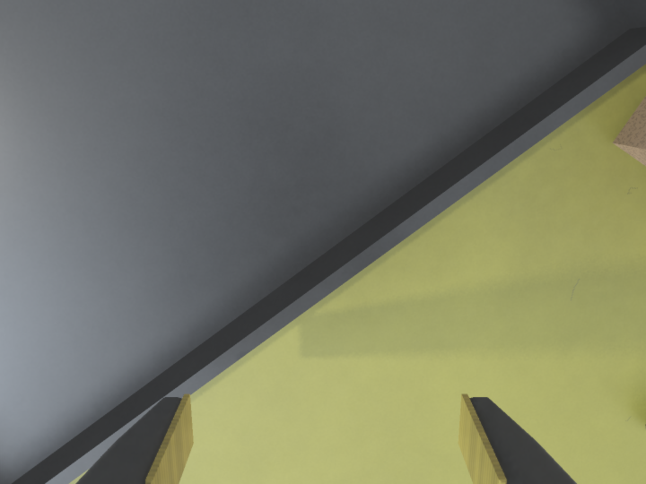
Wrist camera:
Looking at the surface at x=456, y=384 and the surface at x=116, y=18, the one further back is the surface at x=456, y=384.
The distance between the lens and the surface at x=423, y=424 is 8in.
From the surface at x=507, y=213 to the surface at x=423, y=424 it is 3in.
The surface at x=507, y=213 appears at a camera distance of 7in.
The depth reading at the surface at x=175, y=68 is 6in.
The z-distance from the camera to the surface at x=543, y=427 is 8in.
